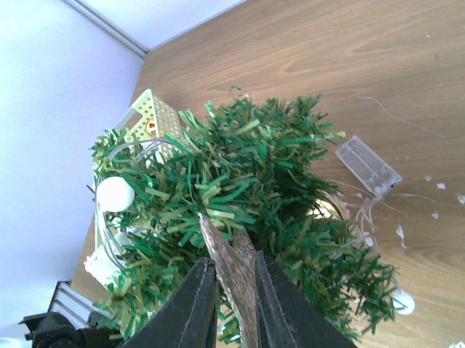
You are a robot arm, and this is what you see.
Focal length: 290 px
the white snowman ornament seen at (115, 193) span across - 0.6 in.
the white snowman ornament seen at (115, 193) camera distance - 4.8 in.
